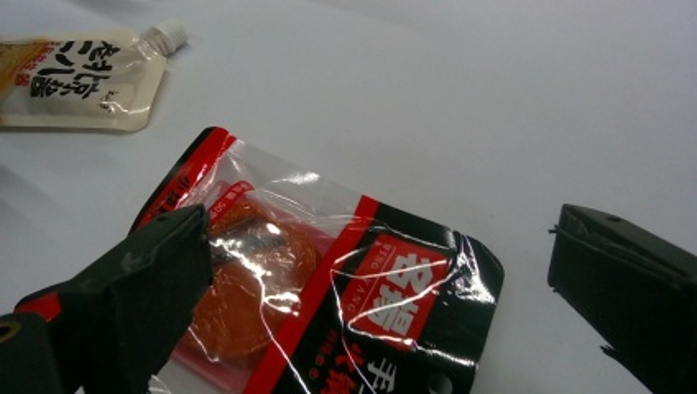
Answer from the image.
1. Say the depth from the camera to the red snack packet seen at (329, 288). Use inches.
5.3 inches
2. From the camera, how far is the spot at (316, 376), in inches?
4.7 inches
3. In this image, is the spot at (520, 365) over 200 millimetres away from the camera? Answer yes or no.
no
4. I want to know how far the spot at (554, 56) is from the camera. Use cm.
24.1 centimetres
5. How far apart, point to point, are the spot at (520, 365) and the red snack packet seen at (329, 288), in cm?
7.8 centimetres
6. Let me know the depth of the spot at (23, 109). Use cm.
20.5 centimetres
